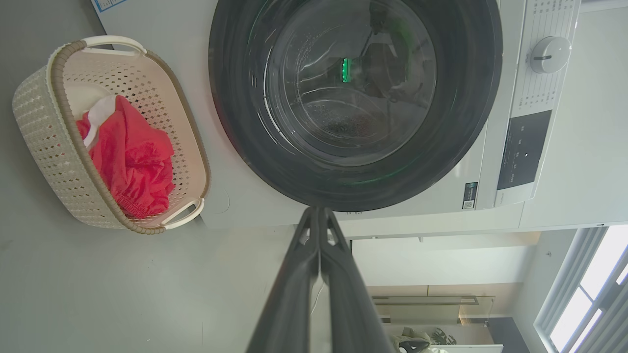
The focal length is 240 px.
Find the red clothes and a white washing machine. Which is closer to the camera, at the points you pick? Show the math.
Red clothes: pixel (133, 157), depth ≈ 36.6 cm
White washing machine: pixel (495, 172), depth ≈ 42.1 cm
Compare the depths: 36.6 < 42.1
Closer to the camera: red clothes
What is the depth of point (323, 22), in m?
0.37
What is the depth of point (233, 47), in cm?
35.2
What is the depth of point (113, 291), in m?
0.39
